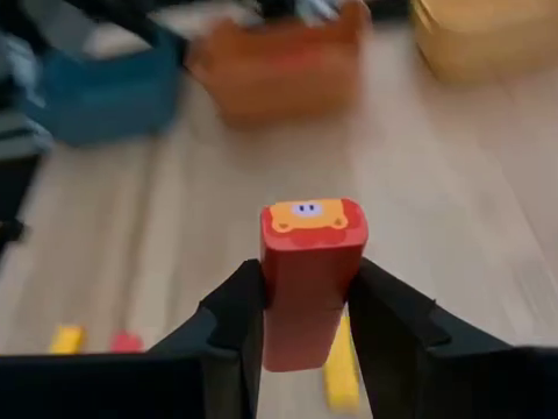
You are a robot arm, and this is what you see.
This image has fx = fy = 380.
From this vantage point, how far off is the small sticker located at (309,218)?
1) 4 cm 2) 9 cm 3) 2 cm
2
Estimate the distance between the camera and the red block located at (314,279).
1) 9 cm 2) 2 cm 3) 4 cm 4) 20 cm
1
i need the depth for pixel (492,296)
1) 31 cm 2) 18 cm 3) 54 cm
1
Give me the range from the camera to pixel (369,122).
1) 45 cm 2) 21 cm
1
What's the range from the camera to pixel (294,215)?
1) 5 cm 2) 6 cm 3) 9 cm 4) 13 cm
3
